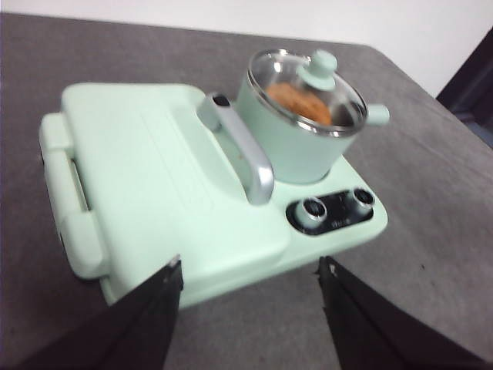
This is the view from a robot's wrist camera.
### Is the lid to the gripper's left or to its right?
right

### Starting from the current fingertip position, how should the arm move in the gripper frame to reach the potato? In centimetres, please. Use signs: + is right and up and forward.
5.3, 1.8, 31.4

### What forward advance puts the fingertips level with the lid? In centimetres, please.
31.0

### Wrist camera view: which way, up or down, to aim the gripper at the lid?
up

